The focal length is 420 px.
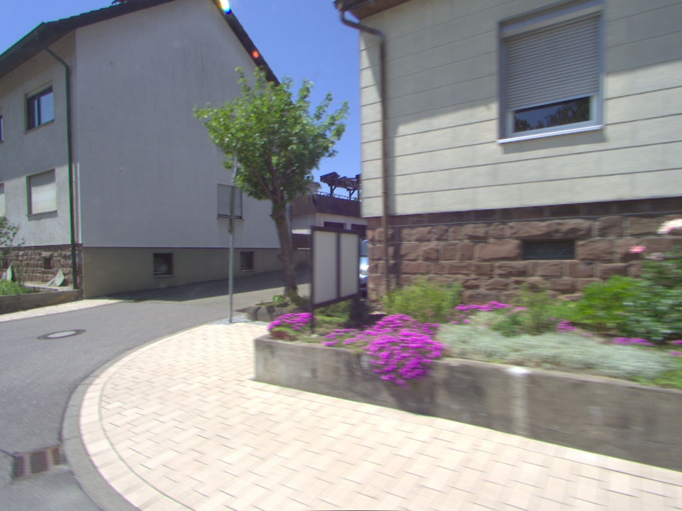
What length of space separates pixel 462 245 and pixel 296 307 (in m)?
3.47

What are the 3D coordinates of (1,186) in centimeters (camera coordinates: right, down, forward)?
(-1312, -256, 1668)

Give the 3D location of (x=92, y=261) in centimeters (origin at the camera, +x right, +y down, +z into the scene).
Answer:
(-746, 18, 1283)

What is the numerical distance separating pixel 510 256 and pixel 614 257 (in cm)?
116

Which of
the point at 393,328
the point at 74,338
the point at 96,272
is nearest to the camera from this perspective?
the point at 393,328

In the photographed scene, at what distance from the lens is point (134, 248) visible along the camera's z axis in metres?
13.9

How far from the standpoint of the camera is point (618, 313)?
364 centimetres

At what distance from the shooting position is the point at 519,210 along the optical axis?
536cm

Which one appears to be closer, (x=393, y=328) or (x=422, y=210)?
(x=393, y=328)

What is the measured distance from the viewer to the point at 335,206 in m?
26.8

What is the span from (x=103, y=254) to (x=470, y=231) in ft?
38.3

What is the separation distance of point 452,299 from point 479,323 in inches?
18.7

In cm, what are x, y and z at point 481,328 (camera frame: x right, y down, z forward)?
(136, 68, 399)

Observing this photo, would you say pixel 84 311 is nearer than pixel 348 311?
No

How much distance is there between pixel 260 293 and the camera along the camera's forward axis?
40.7 feet

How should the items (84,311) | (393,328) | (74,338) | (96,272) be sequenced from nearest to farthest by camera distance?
(393,328) < (74,338) < (84,311) < (96,272)

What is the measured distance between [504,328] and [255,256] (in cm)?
1513

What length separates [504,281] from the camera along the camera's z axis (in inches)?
217

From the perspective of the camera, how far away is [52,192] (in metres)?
14.0

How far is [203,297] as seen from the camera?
12.1 metres

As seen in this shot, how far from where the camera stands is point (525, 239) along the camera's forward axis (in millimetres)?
5373

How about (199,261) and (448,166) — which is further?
(199,261)

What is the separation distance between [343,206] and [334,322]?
22536 millimetres
